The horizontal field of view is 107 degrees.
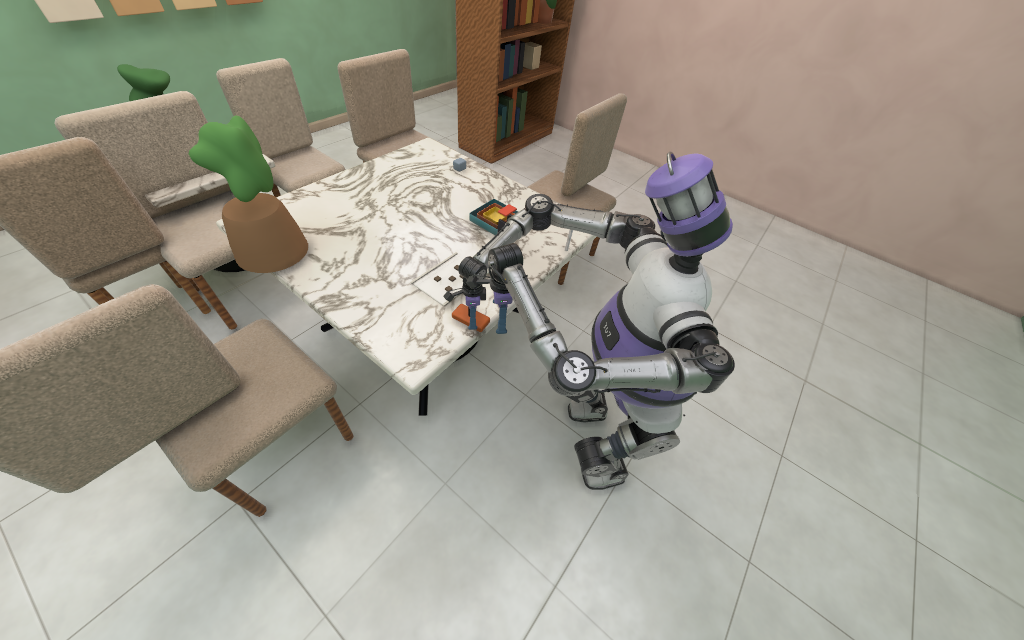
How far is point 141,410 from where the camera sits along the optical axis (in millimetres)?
1130

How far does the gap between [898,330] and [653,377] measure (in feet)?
9.700

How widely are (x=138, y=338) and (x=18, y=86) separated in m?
2.763

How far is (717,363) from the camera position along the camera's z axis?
2.820ft

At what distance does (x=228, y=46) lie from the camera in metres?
2.959

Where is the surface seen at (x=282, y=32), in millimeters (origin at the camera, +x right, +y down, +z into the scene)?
(-1911, -2393, 3181)

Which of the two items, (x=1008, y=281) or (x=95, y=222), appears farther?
(x=1008, y=281)

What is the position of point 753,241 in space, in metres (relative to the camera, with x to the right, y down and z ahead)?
(2.014, -0.655, 3.186)

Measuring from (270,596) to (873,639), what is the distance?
7.576 ft

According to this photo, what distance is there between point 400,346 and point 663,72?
3.574 meters

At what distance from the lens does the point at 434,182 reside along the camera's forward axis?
6.421ft

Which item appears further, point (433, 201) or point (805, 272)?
point (805, 272)

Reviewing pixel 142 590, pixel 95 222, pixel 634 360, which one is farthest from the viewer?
pixel 95 222

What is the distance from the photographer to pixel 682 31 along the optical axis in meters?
3.161

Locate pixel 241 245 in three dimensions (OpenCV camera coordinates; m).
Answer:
(-0.958, -0.264, 1.353)

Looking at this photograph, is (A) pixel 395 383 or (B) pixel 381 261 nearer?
(B) pixel 381 261

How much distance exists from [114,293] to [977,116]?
5447 millimetres

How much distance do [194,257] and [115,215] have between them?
0.975ft

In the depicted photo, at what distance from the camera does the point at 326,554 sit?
59.19 inches

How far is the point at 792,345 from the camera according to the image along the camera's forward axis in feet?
8.075

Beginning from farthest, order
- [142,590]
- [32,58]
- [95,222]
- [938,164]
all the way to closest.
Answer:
[938,164]
[32,58]
[95,222]
[142,590]

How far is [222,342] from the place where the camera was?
1500 mm

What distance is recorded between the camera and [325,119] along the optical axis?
3.725 metres
